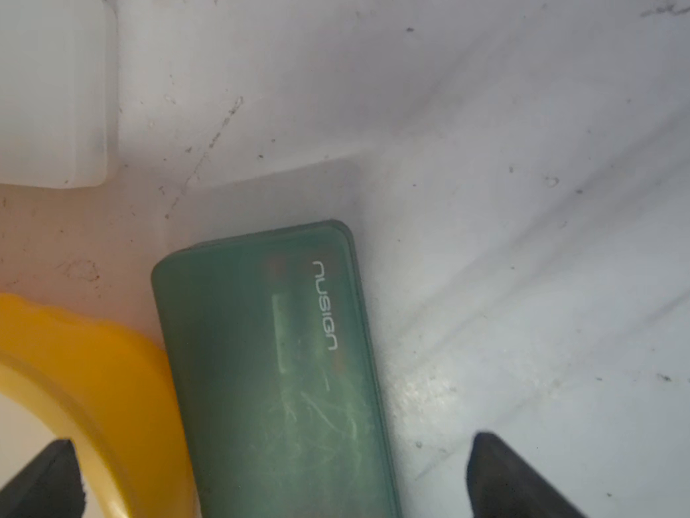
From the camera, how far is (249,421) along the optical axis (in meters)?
0.151

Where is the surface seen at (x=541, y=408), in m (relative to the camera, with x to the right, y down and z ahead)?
(0.064, 0.046, 0.172)

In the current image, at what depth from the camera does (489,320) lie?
167 millimetres

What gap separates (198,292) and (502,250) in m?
0.103

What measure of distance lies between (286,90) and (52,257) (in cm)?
12.2

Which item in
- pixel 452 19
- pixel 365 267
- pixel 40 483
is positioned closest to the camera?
pixel 40 483

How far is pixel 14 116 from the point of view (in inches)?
5.46

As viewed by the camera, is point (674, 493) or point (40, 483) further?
point (674, 493)

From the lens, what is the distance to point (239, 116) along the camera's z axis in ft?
0.515

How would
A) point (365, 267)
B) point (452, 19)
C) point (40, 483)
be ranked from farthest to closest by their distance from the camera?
point (365, 267) → point (452, 19) → point (40, 483)

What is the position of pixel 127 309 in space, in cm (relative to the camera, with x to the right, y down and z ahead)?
(-9.3, 2.0, 17.9)

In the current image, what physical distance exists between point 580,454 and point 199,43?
18.8cm

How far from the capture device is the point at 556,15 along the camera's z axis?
14.4cm

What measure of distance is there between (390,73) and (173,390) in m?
0.129

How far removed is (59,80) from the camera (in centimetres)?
13.4

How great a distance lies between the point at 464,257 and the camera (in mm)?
162

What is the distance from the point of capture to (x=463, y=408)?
0.573ft

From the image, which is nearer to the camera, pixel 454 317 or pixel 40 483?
pixel 40 483

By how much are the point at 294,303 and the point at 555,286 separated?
3.37 inches

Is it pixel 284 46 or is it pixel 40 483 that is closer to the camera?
pixel 40 483

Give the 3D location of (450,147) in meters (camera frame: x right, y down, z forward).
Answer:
(0.034, -0.035, 0.154)

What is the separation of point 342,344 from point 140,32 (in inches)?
5.09

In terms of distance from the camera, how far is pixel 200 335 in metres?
0.147
